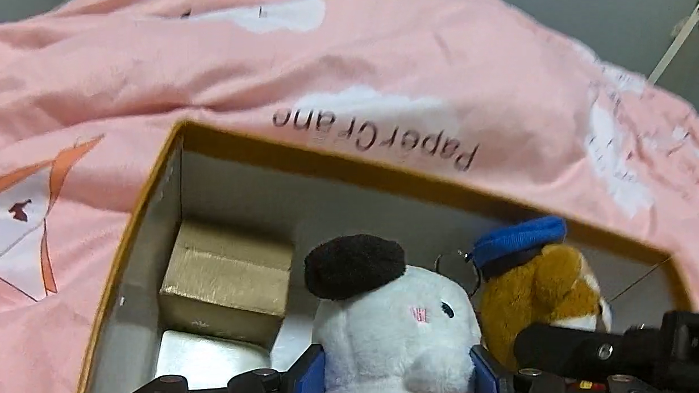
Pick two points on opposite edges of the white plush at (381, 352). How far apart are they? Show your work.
True span ≈ 4.7 cm
Edges: (324, 351), (469, 355)
Span in pixels = √((469 − 324)² + (355 − 351)²) = 145 px
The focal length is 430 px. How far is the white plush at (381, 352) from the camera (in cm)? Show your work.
Distance from the camera = focal length × true span ÷ span in pixels = 430 × 4.7 ÷ 145 = 13.9 cm
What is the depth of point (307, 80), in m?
0.330
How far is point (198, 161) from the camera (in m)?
0.168
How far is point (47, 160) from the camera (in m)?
0.198
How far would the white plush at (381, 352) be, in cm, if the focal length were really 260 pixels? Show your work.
Distance from the camera = focal length × true span ÷ span in pixels = 260 × 4.7 ÷ 145 = 8.4 cm
